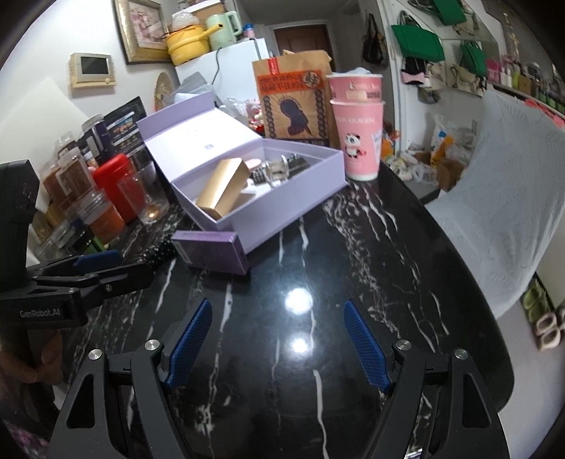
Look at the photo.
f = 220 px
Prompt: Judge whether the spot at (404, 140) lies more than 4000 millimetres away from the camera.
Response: no

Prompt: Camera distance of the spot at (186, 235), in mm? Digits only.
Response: 236

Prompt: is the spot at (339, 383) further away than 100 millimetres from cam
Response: yes

